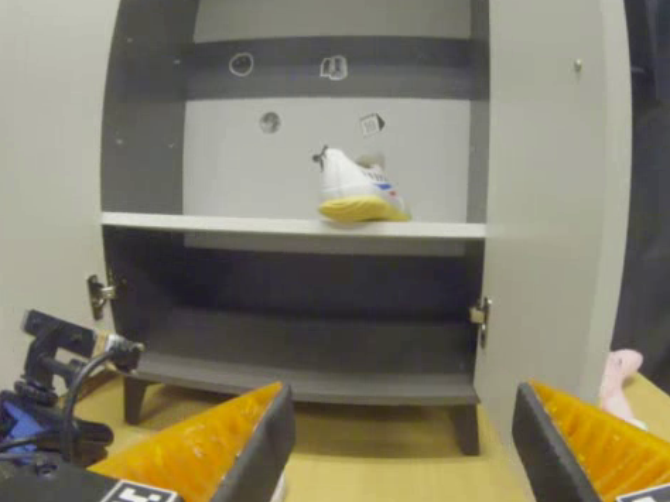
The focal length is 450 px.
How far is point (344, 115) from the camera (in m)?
0.73
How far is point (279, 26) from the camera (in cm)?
70.7
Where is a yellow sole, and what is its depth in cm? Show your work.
Pixel: (351, 209)
Edge pixels: (318, 208), (396, 208)
Apparent size = 396 − 318 = 78 px
Physical size ≈ 7.9 cm
Distance from the camera = focal length × physical size / apparent size = 450 × 7.9 / 78 = 45.6 cm
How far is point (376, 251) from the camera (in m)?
0.73
